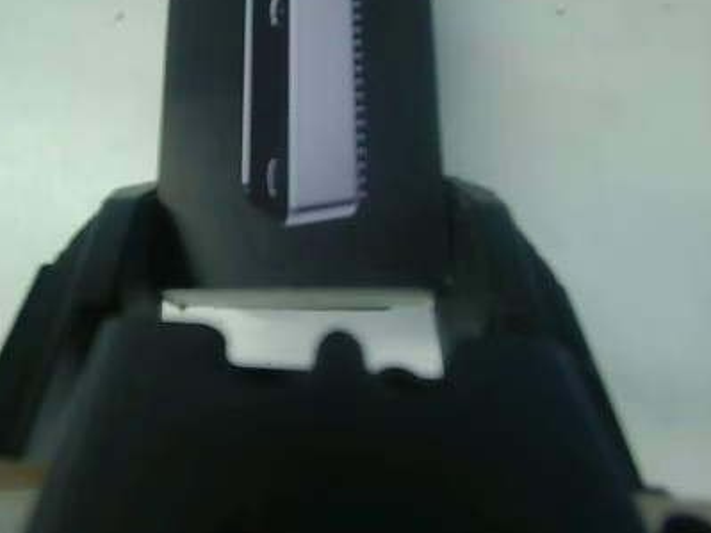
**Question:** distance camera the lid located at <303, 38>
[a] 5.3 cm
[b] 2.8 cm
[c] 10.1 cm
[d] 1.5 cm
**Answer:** [c] 10.1 cm

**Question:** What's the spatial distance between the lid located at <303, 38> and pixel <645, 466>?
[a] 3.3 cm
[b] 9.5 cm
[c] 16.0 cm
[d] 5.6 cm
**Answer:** [c] 16.0 cm

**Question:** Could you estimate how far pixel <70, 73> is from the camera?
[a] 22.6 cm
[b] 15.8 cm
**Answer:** [b] 15.8 cm

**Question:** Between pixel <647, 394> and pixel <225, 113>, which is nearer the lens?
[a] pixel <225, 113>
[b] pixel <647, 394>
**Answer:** [a] pixel <225, 113>

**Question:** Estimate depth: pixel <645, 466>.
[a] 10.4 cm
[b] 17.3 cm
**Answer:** [b] 17.3 cm

